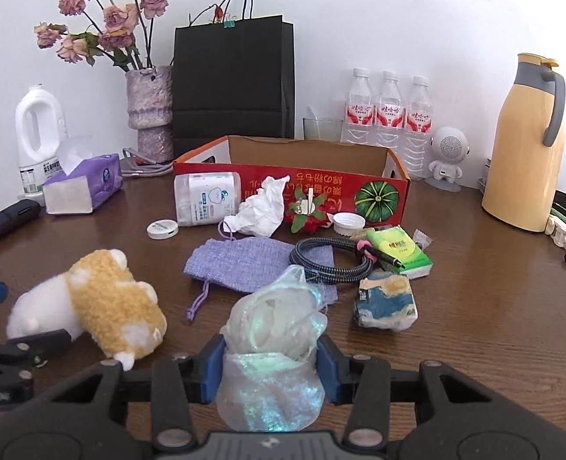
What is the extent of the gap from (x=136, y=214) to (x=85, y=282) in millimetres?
276

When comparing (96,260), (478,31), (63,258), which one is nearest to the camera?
(96,260)

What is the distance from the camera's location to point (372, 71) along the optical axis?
62.5cm

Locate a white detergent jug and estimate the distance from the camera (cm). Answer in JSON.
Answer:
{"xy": [39, 134], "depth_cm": 48.8}

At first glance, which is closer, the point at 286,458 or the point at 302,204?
the point at 286,458

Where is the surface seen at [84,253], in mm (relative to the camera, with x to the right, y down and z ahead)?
(-246, 24, 350)

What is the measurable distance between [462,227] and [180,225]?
0.410 m

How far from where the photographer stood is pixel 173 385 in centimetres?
7.2

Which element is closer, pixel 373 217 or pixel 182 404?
pixel 182 404

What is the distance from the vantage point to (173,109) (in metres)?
0.663

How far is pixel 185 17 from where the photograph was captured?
2.168 ft

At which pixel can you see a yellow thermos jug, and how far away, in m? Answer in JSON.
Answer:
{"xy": [525, 142], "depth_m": 0.416}

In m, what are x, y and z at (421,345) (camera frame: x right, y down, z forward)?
(0.112, 0.089, 0.233)

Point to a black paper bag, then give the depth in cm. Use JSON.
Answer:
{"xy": [233, 86], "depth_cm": 61.2}

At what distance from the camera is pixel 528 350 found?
21.7 cm

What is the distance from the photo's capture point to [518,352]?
21.7 centimetres

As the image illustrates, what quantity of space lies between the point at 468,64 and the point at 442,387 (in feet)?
2.399

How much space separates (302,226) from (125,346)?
0.808ft

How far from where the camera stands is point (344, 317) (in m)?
0.264

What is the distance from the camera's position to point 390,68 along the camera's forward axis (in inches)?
24.20
